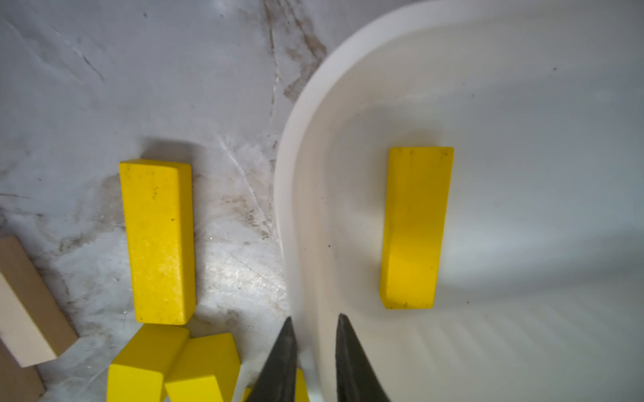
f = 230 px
**Question:** Suppose the small yellow block at [419, 175] is centered in the frame; which way should the camera turn to center the yellow cube at [139, 369] instead, left or right?
**Answer:** Left.

**Question:** Someone behind the camera has a finger on the yellow cube at [139, 369]. Should I tell them to slide it right or left to reach the small yellow block at [419, 175]?
**Answer:** Right.

